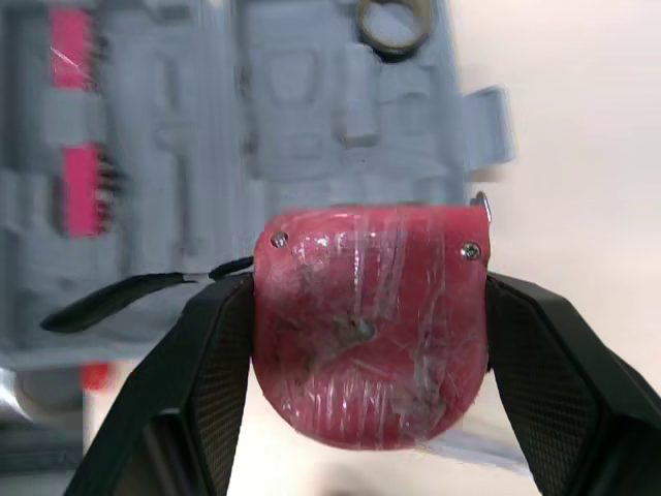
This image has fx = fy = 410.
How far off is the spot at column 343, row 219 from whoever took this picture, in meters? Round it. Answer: 0.09 m
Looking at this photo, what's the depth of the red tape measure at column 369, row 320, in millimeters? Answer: 92 mm
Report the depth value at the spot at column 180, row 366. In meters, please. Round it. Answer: 0.06 m
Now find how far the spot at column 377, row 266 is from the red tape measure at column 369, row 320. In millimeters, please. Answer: 13 mm
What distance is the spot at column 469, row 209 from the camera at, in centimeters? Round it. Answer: 9 cm
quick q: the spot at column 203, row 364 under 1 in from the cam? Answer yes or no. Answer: no
